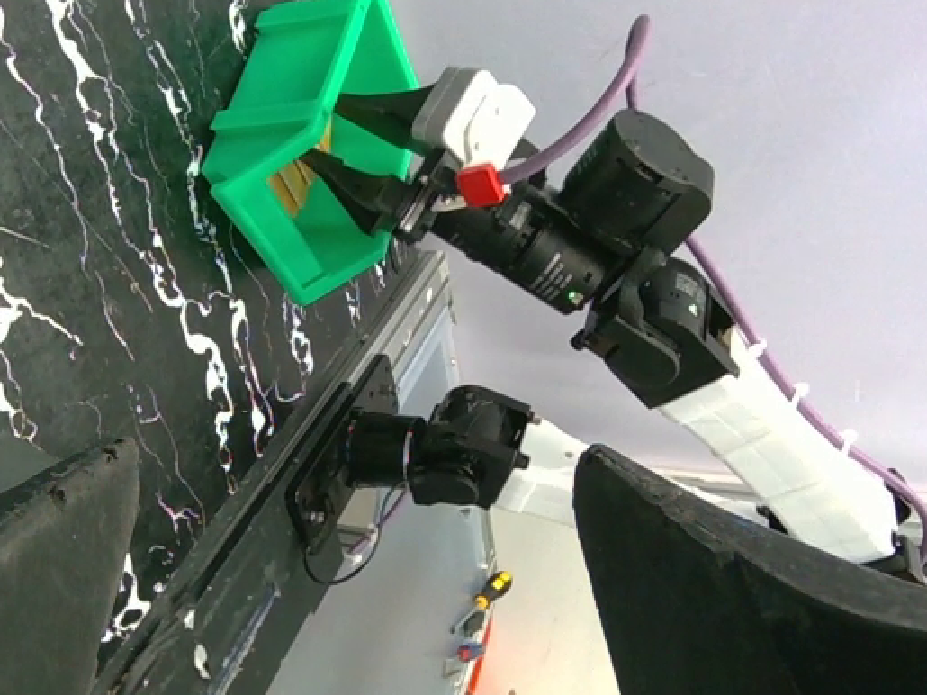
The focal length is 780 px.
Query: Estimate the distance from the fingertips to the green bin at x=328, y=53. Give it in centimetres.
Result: 38.8 centimeters
